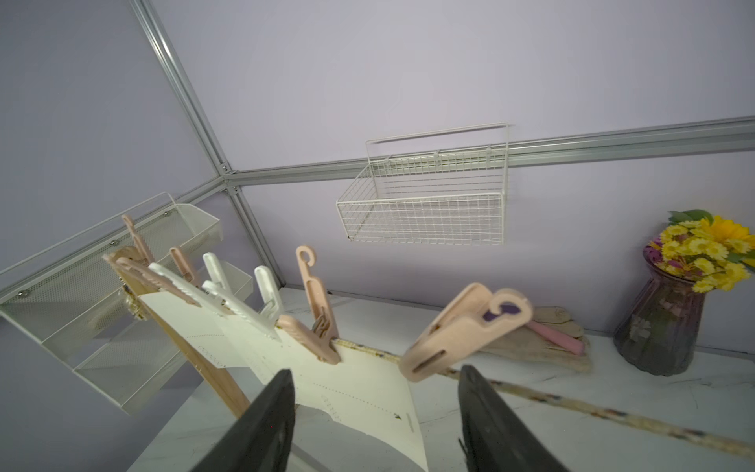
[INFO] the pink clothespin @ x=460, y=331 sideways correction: Right by 3.6 cm.
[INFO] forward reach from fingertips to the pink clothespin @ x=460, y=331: 1.9 cm.
